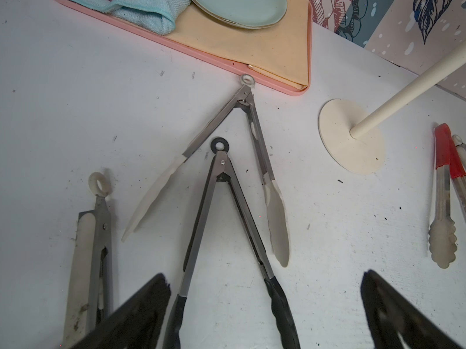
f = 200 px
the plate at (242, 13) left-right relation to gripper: left
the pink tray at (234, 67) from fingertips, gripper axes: 41 mm to the left, 85 mm up and 271 mm forward
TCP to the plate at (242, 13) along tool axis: 352 mm
